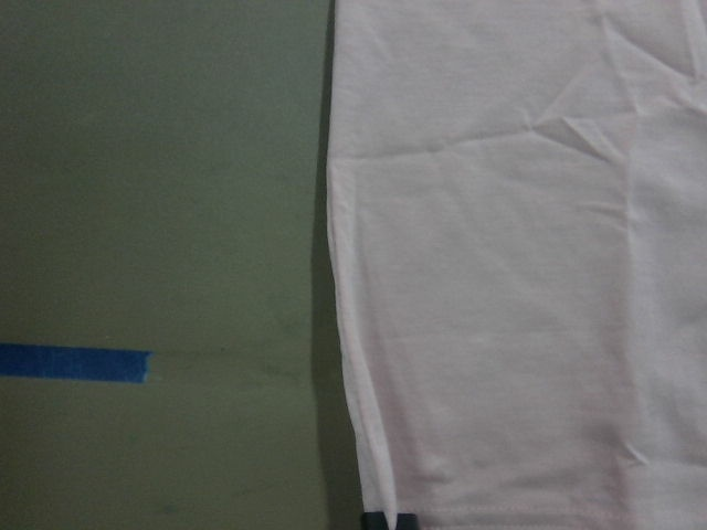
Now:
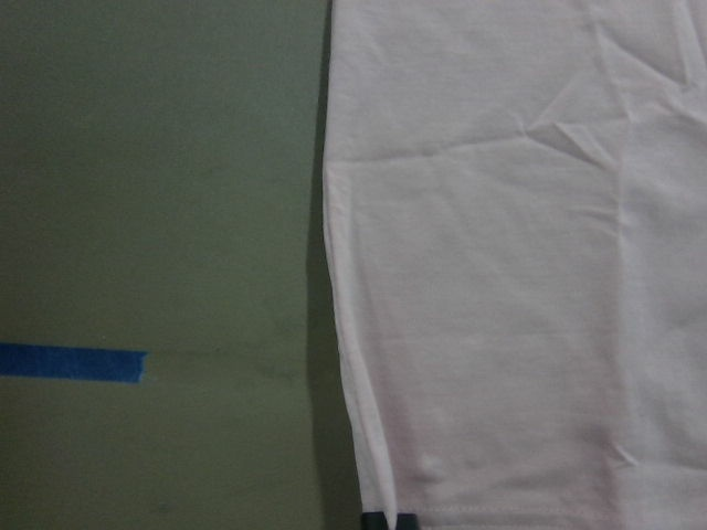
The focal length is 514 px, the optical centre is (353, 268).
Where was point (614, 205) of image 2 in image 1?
[623, 201]
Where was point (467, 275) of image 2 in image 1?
[474, 272]
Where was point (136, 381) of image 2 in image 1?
[140, 381]
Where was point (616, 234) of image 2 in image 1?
[625, 230]
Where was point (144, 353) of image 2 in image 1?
[148, 353]
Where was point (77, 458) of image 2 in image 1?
[82, 459]
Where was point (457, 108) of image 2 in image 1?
[463, 103]
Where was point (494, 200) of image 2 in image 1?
[500, 196]
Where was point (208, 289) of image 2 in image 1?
[212, 288]
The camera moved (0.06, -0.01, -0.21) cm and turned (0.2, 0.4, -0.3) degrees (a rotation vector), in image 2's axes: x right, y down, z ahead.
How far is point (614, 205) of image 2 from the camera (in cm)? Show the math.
Same point in image 1: (623, 201)
Lens distortion: small
Without the rotation = (623, 201) rotated by (-0.2, -0.4, 0.3) degrees = (619, 204)
Parallax in x = 619 − 614 = 5 px, too small to triangulate
Depth ≈ 19.2 cm
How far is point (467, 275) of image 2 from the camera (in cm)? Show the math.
Same point in image 1: (474, 272)
Lens distortion: small
Without the rotation = (474, 272) rotated by (-0.2, -0.4, 0.3) degrees = (470, 274)
Parallax in x = 470 − 467 = 3 px, too small to triangulate
Depth ≈ 18.6 cm
